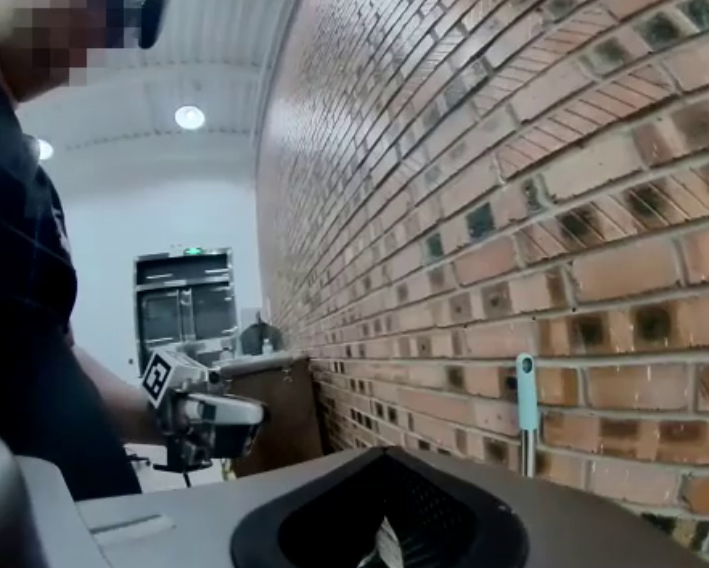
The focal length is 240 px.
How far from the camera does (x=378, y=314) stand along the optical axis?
2.024 ft

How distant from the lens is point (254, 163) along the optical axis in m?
4.731

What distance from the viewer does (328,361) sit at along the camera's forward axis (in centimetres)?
102.5

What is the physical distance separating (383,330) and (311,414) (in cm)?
62.3

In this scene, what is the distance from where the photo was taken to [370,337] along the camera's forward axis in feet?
2.171

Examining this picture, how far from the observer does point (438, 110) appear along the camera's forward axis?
40.3 centimetres

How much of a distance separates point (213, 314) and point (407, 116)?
4447mm

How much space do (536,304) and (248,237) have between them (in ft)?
15.890

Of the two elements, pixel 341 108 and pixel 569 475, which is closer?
pixel 569 475

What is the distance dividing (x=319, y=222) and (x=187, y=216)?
437.0 centimetres

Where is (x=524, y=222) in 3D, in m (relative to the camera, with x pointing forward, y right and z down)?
(0.269, 0.213, -0.087)

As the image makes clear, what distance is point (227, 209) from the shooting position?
443.8 cm

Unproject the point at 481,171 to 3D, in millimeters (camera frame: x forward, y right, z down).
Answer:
(328, 183, -175)

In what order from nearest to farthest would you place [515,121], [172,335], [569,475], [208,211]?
[569,475] → [515,121] → [172,335] → [208,211]

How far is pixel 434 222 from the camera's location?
1.390 ft

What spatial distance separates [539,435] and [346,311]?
651mm

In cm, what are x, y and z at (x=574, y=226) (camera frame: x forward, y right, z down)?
(21.0, 24.0, -7.6)

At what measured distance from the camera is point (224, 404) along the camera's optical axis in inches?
9.97

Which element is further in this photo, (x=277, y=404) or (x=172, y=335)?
(x=172, y=335)

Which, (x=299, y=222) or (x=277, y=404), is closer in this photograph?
(x=277, y=404)

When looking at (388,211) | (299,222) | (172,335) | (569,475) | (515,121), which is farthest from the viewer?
(172,335)

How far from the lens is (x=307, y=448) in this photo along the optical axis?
923mm

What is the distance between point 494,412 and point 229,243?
484.9cm
